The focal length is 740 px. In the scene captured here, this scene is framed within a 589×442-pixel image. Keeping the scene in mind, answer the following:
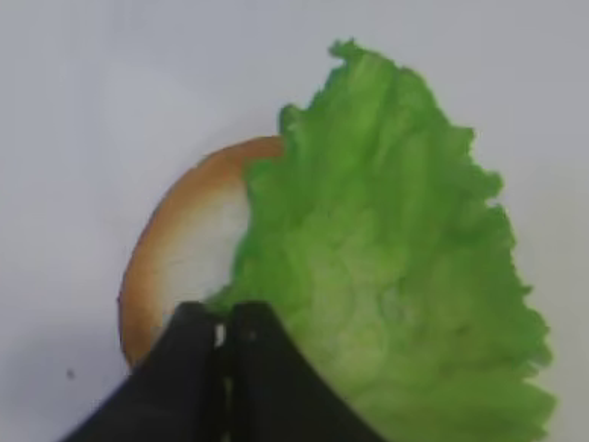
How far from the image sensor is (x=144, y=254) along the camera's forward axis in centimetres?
21.0

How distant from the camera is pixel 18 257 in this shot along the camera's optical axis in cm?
24.1

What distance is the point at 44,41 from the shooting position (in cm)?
24.6

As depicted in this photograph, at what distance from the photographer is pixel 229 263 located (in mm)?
201

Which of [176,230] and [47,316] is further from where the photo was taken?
[47,316]

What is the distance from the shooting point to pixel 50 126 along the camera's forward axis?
24.2 cm

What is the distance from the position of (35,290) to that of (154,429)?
6.90 inches

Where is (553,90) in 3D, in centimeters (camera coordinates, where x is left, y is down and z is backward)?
(-6.7, -3.4, -19.9)

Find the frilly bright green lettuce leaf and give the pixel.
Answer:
[390,306]

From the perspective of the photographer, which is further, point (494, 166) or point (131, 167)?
point (131, 167)

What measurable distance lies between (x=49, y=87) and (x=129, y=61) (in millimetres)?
31

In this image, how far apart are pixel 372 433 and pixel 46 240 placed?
18.3 centimetres

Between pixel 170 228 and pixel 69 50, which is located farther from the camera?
pixel 69 50

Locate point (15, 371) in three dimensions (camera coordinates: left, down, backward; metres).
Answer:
(0.091, 0.049, -0.237)

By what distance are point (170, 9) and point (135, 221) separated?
68 mm

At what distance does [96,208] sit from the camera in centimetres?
23.4

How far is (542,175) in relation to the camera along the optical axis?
0.198m

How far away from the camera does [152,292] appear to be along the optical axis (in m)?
0.208
